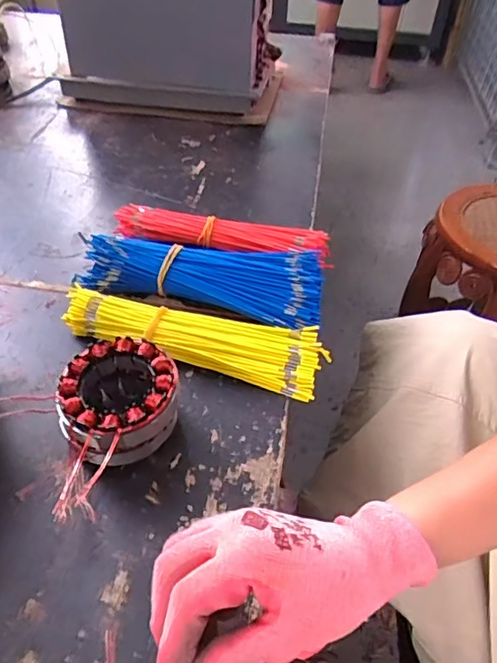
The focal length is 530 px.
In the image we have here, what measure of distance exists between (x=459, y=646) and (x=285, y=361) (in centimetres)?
26.0

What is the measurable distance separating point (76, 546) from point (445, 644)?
29.2 centimetres

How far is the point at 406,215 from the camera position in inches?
63.04

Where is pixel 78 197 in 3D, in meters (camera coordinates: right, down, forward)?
(-0.217, -0.171, 0.672)

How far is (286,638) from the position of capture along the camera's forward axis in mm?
255

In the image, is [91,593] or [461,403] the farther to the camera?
[461,403]

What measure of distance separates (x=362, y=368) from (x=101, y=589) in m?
0.405

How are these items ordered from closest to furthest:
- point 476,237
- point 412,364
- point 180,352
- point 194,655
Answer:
point 194,655 → point 180,352 → point 412,364 → point 476,237

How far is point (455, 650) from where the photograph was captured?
1.339 feet

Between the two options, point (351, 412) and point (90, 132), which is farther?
point (90, 132)

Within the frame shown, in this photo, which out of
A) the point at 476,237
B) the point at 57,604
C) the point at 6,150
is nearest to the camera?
the point at 57,604

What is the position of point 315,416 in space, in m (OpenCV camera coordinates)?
(0.142, 0.179, 1.110)

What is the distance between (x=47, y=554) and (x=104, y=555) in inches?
1.55

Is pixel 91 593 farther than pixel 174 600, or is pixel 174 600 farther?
pixel 91 593

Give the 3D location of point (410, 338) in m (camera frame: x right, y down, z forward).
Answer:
(0.180, 0.008, 0.584)

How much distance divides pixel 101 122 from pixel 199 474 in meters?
0.637

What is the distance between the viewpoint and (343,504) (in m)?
0.520

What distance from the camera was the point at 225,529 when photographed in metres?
0.275

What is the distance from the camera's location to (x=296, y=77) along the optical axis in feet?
3.184

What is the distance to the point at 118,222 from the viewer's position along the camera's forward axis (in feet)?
1.983

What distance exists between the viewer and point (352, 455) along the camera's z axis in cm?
54.3

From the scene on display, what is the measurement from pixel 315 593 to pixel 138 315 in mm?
302

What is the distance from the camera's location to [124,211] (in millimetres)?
606
